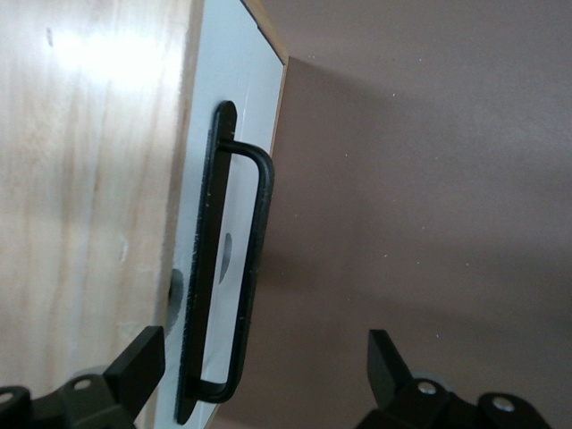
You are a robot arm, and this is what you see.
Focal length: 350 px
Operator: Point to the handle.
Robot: x=255, y=260
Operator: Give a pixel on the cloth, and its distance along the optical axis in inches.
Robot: This photo doesn't show any cloth.
